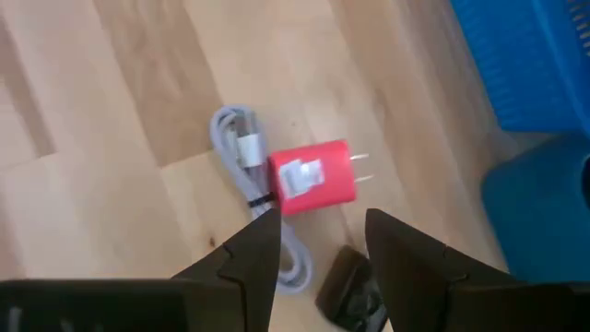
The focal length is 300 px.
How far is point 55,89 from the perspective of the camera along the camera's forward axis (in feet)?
0.52

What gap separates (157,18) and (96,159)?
86mm

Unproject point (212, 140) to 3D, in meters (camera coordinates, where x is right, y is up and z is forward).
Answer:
(-0.044, 0.014, 0.156)

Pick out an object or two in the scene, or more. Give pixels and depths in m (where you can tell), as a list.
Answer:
- coiled white cable (241, 157)
- pink wall charger (313, 176): 0.147 m
- small black adapter (348, 278): 0.164 m

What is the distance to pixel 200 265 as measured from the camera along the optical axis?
0.07 metres

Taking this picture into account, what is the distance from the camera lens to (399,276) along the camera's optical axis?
7.9 centimetres

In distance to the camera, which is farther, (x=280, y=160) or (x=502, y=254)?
(x=502, y=254)

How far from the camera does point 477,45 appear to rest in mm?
200

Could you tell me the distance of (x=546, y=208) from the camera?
0.15 m

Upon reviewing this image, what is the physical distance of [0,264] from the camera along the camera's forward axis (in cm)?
14.6

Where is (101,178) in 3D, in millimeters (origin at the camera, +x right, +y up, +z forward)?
(-103, -5, 158)

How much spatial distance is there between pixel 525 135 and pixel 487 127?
0.03 m

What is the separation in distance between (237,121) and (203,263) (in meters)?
0.10

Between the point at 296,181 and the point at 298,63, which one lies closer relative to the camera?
the point at 296,181

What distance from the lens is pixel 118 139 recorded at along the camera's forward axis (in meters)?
0.16

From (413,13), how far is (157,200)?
0.671 feet

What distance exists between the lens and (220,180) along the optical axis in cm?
17.0

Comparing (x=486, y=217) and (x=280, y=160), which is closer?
(x=280, y=160)
